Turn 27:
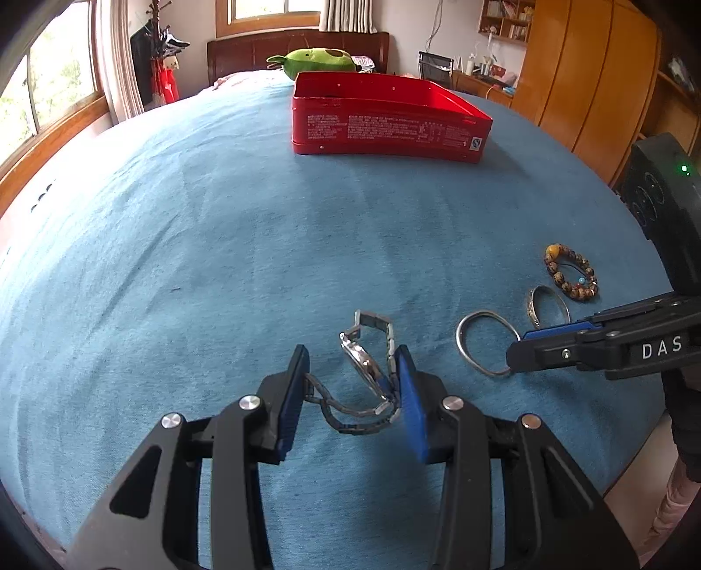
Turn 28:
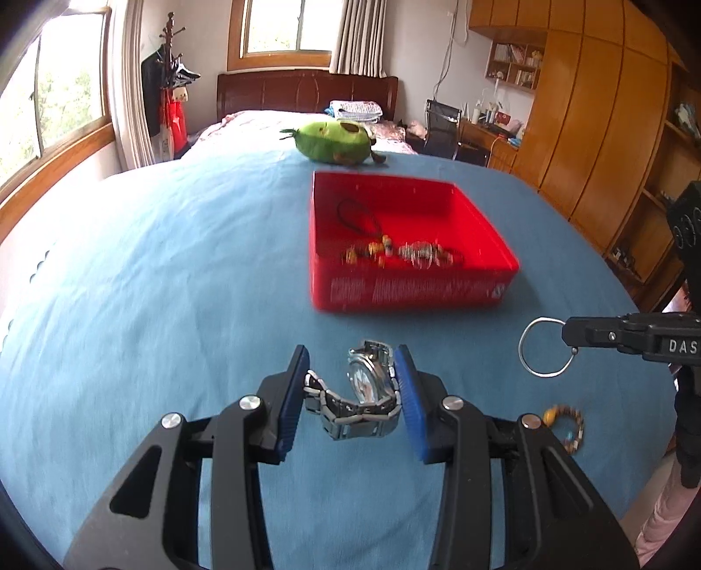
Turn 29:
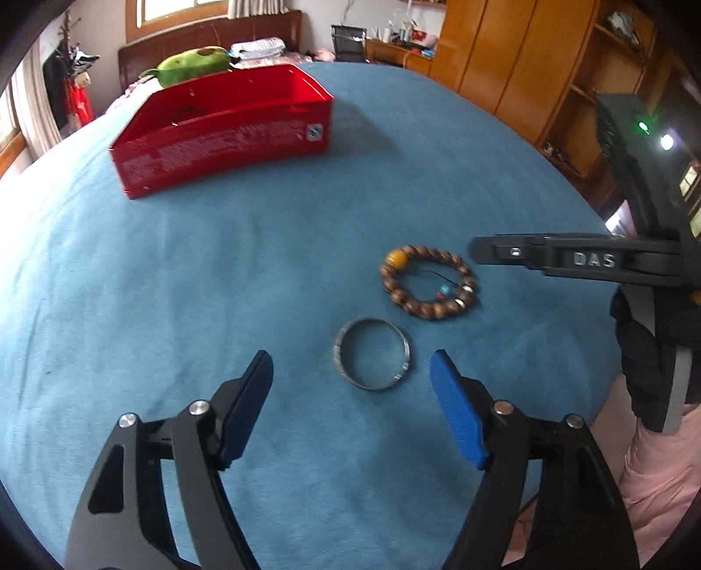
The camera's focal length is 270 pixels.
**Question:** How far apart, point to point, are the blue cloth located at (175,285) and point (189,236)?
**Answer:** Between the blue cloth located at (175,285) and point (189,236), the distance is 4.8 cm.

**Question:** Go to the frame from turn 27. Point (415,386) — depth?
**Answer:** Along the camera's viewing axis, point (415,386) is 8.9 cm out.

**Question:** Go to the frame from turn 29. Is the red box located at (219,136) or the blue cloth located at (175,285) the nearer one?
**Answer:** In the depth comparison of the red box located at (219,136) and the blue cloth located at (175,285), the closer one is the blue cloth.

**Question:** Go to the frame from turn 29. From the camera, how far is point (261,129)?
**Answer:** Along the camera's viewing axis, point (261,129) is 22.1 cm out.

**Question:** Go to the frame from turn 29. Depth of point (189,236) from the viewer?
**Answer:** By my estimate, point (189,236) is 19.2 cm from the camera.

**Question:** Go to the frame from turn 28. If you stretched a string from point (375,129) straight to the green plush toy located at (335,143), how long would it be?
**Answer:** The distance from point (375,129) to the green plush toy located at (335,143) is 186.2 cm.

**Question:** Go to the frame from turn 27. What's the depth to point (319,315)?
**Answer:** By my estimate, point (319,315) is 15.9 cm from the camera.

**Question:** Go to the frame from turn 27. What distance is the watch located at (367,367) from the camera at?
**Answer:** The watch located at (367,367) lies at roughly 10.7 cm from the camera.

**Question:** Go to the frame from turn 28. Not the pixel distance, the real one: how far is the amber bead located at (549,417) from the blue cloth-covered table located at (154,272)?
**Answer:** The distance of the amber bead located at (549,417) from the blue cloth-covered table located at (154,272) is about 52.0 cm.

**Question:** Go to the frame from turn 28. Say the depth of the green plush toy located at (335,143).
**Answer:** The distance from the camera to the green plush toy located at (335,143) is 54.1 cm.

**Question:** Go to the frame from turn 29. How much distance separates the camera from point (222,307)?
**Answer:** In camera coordinates, point (222,307) has a depth of 16.7 cm.

